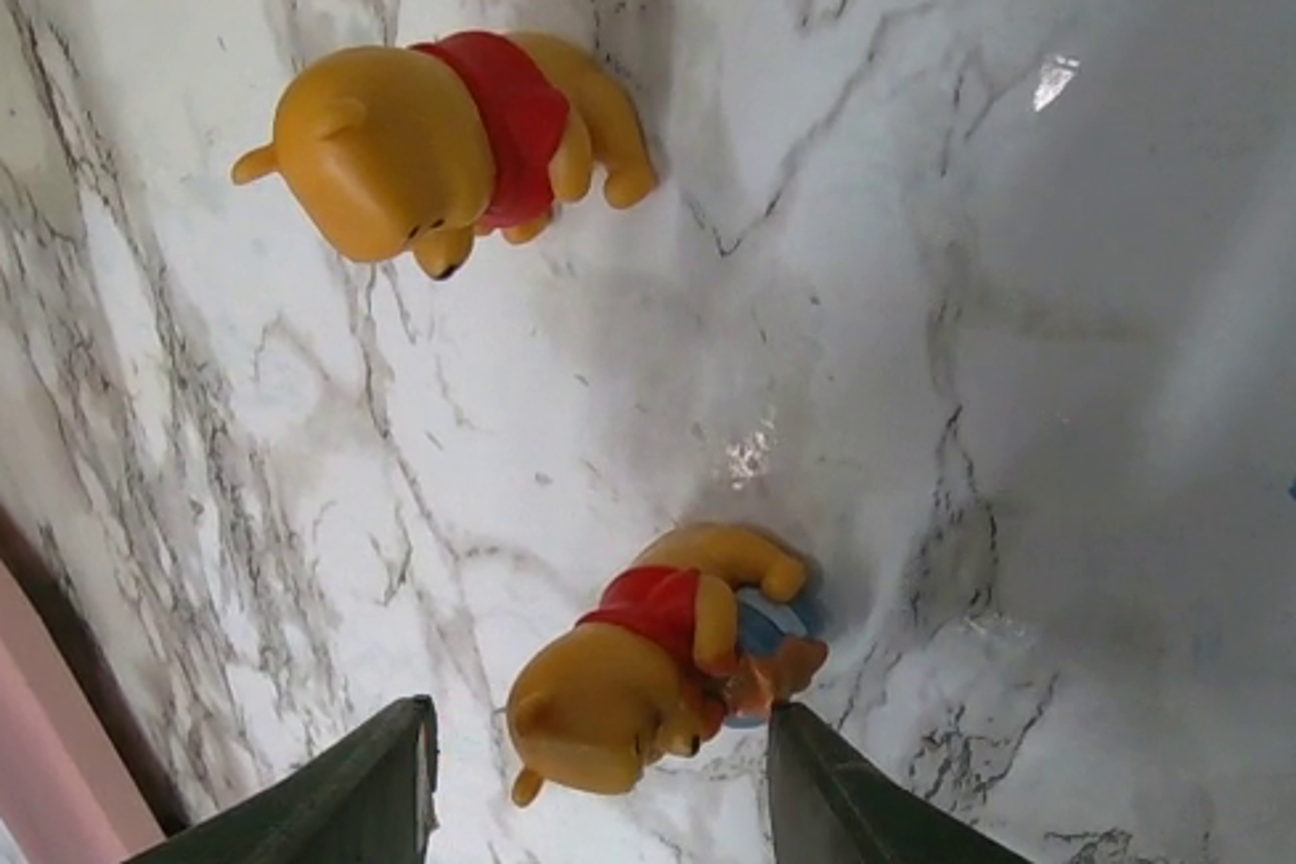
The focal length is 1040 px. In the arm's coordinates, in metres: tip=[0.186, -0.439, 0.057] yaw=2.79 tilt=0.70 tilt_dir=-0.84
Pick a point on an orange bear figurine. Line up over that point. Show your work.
Orange bear figurine: pixel (443, 141)
Spot straight below the gripper: (598, 721)
Gap right in the picture ~ -0.024 m
Gap up in the picture ~ 0.074 m
Picture right, in the arm's axes = (cos(yaw), sin(yaw)) = (cos(2.79), sin(2.79)) = (-0.939, 0.344)
Picture up, in the arm's axes = (-sin(yaw), cos(yaw)) = (-0.344, -0.939)
Move = gap right * picture right + gap up * picture up = -0.024 * (-0.939, 0.344) + 0.074 * (-0.344, -0.939) = (-0.003, -0.078) m
New position = tip + move = (0.186, -0.439) + (-0.003, -0.078) = (0.183, -0.517) m
Length of the move = sqrt((-0.003)**2 + (-0.078)**2) = 0.078 m
Lined up before moving (within 0.02 m)? 0.078 >= 0.02, so no
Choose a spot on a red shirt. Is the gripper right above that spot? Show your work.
Red shirt: pixel (520, 107)
Spot straight below the gripper: (598, 721)
Gap right in the picture ~ -0.024 m
Gap up in the picture ~ 0.076 m
Picture right, in the arm's axes = (cos(yaw), sin(yaw)) = (cos(2.79), sin(2.79)) = (-0.939, 0.344)
Picture up, in the arm's axes = (-sin(yaw), cos(yaw)) = (-0.344, -0.939)
Move = gap right * picture right + gap up * picture up = -0.024 * (-0.939, 0.344) + 0.076 * (-0.344, -0.939) = (-0.004, -0.080) m
New position = tip + move = (0.186, -0.439) + (-0.004, -0.080) = (0.182, -0.519) m
Length of the move = sqrt((-0.004)**2 + (-0.080)**2) = 0.080 m
Lined up (within 0.02 m)? 0.080 >= 0.02, so no
